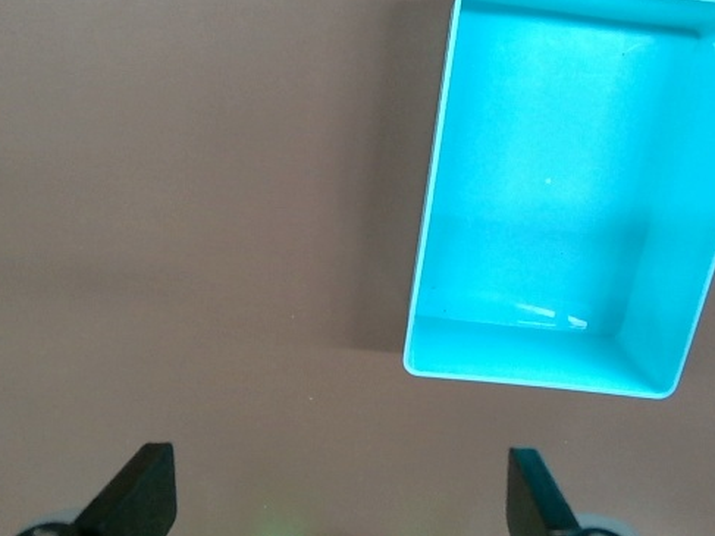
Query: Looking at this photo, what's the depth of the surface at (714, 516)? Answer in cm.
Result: 65.0
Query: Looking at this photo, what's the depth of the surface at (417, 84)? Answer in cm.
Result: 50.1
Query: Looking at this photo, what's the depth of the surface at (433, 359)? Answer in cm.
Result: 50.6
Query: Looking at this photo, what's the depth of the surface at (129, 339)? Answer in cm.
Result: 59.5
